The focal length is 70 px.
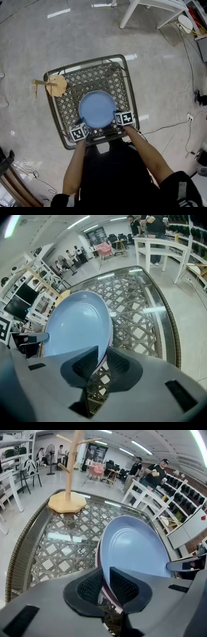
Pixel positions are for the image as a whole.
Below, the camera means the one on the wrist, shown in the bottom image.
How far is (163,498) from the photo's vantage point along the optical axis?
995 mm

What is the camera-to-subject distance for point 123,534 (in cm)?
17.4

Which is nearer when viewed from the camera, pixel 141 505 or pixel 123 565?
pixel 123 565

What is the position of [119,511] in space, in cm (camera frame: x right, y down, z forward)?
(8.5, -12.0, 35.4)

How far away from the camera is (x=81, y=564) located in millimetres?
156

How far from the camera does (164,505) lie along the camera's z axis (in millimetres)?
1022

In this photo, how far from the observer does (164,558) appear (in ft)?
0.530

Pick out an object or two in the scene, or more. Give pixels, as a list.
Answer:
- stacked rims (105,587)

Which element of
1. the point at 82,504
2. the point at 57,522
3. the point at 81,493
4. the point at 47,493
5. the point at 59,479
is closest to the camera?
the point at 57,522

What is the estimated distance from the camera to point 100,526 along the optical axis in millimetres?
248

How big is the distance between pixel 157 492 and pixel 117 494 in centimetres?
189.2

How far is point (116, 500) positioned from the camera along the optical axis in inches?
76.89

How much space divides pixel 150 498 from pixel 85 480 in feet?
8.188

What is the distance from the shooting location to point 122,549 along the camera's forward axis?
6.21 inches

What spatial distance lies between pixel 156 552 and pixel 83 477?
365.8 centimetres

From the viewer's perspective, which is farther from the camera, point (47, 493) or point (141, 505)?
point (141, 505)

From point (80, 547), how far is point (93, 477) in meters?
4.037

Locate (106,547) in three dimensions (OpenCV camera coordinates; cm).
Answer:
(0.8, 2.9, 14.1)
